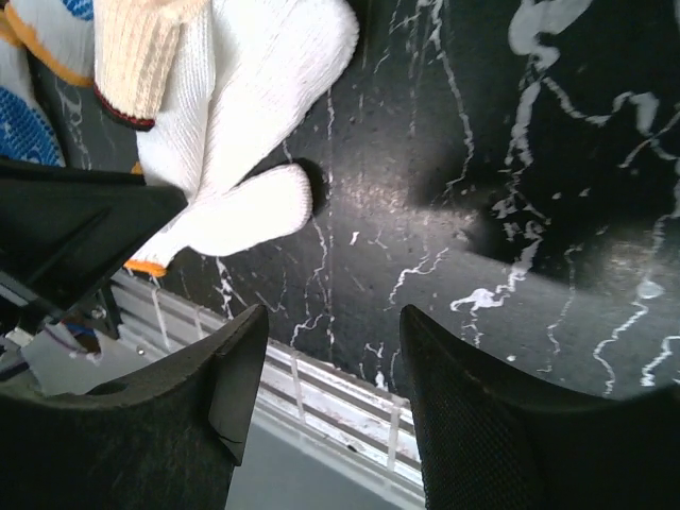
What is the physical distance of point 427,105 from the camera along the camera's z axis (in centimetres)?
15.0

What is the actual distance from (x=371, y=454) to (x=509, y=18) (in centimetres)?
24.6

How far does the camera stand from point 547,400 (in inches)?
2.57

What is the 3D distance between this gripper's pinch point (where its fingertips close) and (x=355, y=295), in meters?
0.064

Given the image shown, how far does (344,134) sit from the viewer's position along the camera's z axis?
174 mm

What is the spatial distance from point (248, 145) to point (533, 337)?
15.1cm

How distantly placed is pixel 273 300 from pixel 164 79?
0.130 metres

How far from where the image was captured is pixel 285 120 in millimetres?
177

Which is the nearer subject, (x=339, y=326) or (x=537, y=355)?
(x=537, y=355)

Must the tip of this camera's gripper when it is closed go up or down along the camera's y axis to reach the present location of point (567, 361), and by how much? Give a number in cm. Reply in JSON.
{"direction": "down", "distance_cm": 2.1}

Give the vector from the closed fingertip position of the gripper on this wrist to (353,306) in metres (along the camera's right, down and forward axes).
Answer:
(0.009, 0.005, 0.067)

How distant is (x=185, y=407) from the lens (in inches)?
2.82

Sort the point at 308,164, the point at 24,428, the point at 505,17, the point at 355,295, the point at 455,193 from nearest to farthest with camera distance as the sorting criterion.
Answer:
the point at 24,428 < the point at 505,17 < the point at 455,193 < the point at 308,164 < the point at 355,295

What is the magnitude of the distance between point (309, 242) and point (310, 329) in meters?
0.058

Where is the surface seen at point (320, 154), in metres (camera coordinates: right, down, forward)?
(-0.009, -0.047, 0.185)

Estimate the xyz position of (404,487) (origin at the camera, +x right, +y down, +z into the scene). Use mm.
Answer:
(40, 144, 261)

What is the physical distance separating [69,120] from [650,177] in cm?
33.1

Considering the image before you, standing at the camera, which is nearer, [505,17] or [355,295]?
[505,17]

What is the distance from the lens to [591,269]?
14.5 cm

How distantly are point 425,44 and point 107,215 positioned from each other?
0.160 m

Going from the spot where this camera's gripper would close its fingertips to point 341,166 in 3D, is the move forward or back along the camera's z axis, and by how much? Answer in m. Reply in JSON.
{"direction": "forward", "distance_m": 0.033}

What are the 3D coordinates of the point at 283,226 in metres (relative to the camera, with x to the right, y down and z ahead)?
(-0.028, -0.016, 0.203)

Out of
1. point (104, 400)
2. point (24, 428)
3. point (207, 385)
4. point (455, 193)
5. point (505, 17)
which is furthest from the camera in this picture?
point (455, 193)

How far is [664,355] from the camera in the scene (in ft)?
0.473

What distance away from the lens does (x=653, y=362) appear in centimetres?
14.7

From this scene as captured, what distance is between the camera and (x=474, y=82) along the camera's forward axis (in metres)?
0.138

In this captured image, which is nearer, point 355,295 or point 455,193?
point 455,193
